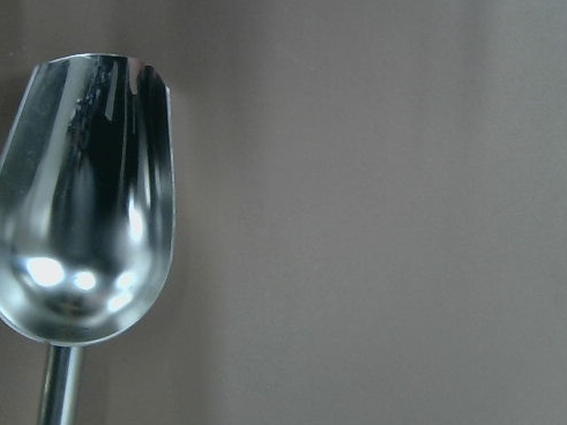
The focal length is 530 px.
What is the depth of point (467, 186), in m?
0.30
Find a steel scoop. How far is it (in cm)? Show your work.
Position in the image: (76, 214)
Opposite edges: (74, 56), (74, 410)
Size in pixels = 410 - 56 = 354 px
Physical size ≈ 18.1 cm
Depth = focal length × physical size / size in pixels = 530 × 18.1 / 354 = 27.1 cm
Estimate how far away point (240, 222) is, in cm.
30.1
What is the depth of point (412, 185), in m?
0.30
